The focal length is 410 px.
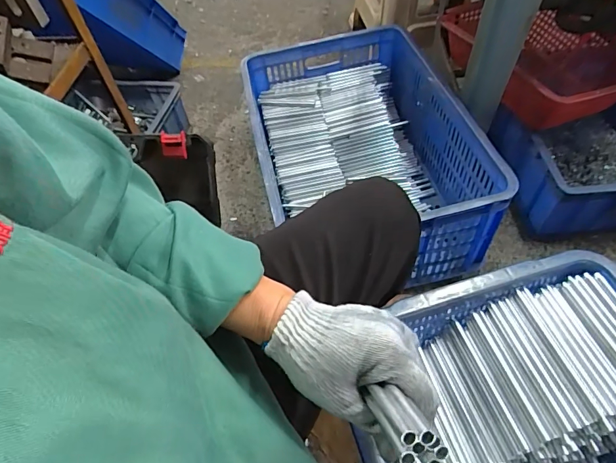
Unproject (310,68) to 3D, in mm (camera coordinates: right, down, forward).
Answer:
(8, -433, 1105)

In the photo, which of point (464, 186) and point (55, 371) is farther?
point (464, 186)

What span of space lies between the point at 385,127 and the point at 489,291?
2.168 feet

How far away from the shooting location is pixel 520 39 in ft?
2.566

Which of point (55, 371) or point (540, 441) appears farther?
point (540, 441)

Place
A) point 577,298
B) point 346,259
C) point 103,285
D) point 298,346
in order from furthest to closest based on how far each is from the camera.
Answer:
1. point 577,298
2. point 346,259
3. point 298,346
4. point 103,285

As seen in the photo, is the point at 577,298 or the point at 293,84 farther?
the point at 293,84

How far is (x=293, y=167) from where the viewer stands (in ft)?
3.351

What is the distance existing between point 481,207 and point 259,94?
26.27 inches

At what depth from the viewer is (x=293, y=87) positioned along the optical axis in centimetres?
109.3

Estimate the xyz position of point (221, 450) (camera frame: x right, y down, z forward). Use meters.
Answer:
(-0.054, 0.136, 0.257)

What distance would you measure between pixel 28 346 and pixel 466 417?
1.446 feet

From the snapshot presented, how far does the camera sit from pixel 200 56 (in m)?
1.545

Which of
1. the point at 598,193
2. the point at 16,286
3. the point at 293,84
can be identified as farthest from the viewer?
the point at 293,84

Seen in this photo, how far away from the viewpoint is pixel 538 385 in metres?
0.436

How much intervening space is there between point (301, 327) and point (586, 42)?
1.146 meters

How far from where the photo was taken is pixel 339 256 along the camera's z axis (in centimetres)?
41.1

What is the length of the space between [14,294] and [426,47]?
1.362 metres

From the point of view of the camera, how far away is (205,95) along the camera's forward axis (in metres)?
1.394

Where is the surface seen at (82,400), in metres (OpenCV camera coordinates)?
(-0.090, 0.067, 0.165)

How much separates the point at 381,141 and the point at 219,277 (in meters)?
0.822

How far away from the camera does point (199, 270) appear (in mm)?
293

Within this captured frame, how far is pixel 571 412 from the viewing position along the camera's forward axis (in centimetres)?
41.1
